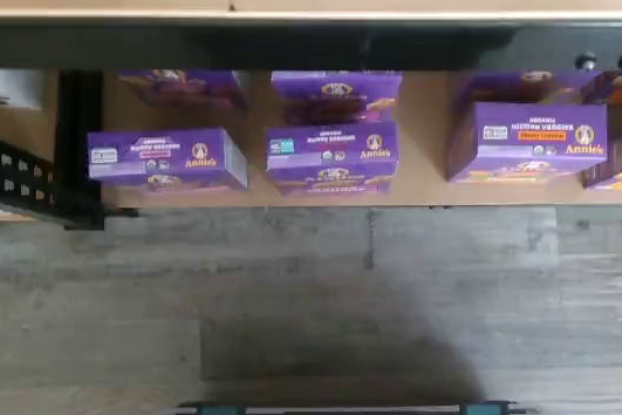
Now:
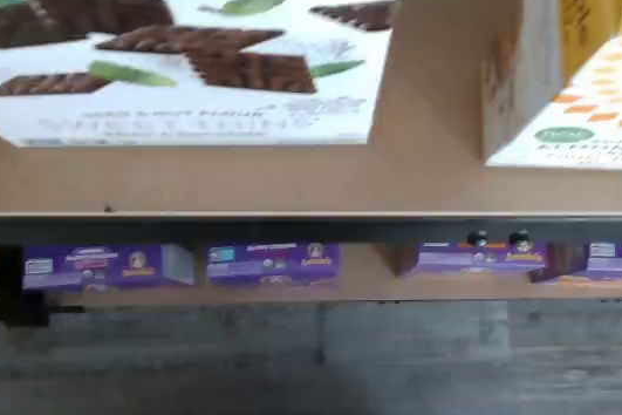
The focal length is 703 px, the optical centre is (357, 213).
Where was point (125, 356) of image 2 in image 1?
[180, 260]
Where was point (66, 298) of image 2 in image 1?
[122, 200]
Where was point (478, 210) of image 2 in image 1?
[600, 9]
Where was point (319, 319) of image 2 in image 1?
[368, 225]
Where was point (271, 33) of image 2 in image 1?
out of view
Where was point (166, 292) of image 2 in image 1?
[220, 195]
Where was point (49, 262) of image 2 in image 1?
[114, 151]
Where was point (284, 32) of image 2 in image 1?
out of view
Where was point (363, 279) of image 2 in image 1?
[414, 184]
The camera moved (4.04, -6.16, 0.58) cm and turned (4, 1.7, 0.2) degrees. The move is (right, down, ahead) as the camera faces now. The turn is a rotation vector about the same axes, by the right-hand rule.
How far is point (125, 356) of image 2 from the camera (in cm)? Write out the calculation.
Same point in image 1: (180, 260)
Lens distortion: small
Without the rotation = (180, 260) rotated by (-4, -1.7, -0.2) degrees = (157, 311)
Disparity in y = 311 - 356 = -45 px
Pixels from centre = 311 - 213 = 98 px
Depth = (focal length × move down - pixels from centre × move ahead) / disparity = (703 × (-6.16) - 98 × 0.58) / (-45) = (-4330.48 - 56.84) / (-45) = -4387.32 / (-45) = 97.5 cm
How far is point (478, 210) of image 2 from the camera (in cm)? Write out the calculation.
Same point in image 1: (600, 9)
Lens distortion: small
Without the rotation = (600, 9) rotated by (-4, -1.7, -0.2) degrees = (572, 62)
Disparity in y = 62 - 210 = -148 px
Pixels from centre = 62 - 213 = -151 px
Depth = (focal length × move down - pixels from centre × move ahead) / disparity = (703 × (-6.16) - (-151) × 0.58) / (-148) = (-4330.48 - (-87.58)) / (-148) = -4242.9 / (-148) = 28.7 cm
